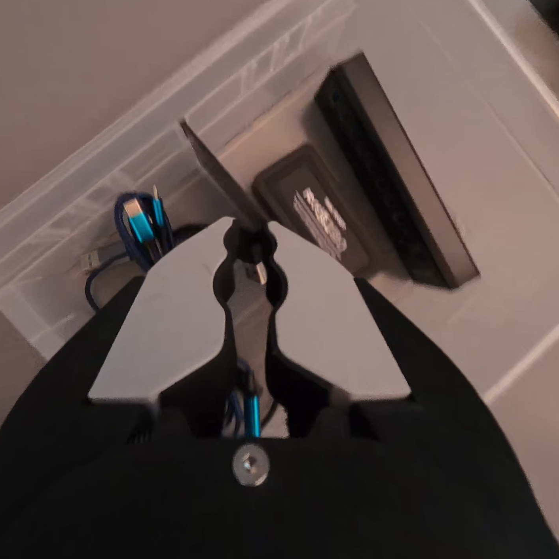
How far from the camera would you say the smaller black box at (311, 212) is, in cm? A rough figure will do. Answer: Estimated at 22 centimetres.
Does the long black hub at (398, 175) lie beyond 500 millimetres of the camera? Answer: no
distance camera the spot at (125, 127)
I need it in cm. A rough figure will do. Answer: Around 13 centimetres.
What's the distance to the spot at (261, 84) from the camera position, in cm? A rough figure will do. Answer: Maybe 18 centimetres.
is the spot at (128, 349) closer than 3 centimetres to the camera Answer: no
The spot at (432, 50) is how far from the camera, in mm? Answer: It's 173 millimetres away.
